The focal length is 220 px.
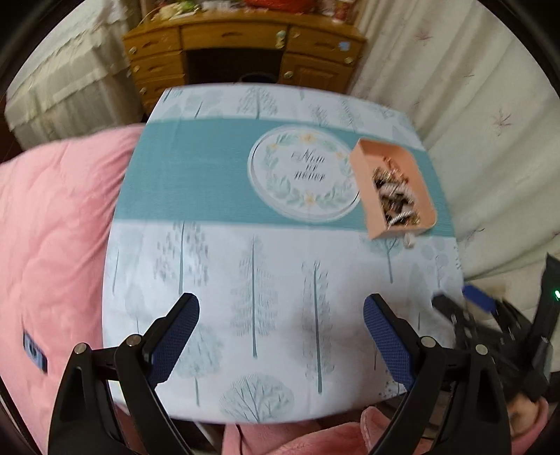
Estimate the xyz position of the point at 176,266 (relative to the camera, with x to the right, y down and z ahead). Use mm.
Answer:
(-142, 40, 273)

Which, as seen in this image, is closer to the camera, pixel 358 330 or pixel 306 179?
pixel 358 330

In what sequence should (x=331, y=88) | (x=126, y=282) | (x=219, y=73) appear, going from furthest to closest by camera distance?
(x=219, y=73) → (x=331, y=88) → (x=126, y=282)

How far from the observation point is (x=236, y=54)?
0.94 m

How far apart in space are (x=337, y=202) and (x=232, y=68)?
4.295 feet

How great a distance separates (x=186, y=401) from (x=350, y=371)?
23.6 cm

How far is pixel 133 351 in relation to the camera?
0.06m

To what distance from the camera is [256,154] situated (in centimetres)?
34.8

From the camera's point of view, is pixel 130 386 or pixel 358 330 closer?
pixel 130 386

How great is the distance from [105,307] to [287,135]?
42.9 cm

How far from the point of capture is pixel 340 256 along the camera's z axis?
0.31 meters

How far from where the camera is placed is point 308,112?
40.2 cm

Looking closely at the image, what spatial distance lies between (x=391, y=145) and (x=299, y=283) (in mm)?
315

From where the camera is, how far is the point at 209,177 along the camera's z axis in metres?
0.32

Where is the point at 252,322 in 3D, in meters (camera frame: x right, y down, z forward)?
(-0.034, 0.110, 0.264)

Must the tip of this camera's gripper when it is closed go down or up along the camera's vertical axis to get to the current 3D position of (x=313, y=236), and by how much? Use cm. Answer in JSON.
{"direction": "up", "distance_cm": 3.7}

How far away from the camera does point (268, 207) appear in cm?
31.8

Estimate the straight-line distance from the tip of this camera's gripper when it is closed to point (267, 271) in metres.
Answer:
0.16

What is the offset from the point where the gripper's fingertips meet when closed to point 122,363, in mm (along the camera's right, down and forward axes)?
(-58, 12, -77)

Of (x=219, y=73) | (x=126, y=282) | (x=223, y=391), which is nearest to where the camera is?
(x=223, y=391)

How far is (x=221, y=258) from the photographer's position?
285 millimetres

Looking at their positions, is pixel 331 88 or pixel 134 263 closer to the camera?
pixel 134 263

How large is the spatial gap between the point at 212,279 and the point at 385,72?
2.661 feet

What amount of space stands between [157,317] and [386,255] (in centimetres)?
35.6

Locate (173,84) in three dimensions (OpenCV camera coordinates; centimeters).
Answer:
(-57.5, -83.4, 84.8)

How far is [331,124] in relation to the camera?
39.9cm

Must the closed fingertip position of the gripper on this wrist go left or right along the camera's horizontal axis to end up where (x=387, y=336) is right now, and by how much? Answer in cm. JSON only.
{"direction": "right", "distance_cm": 5.0}
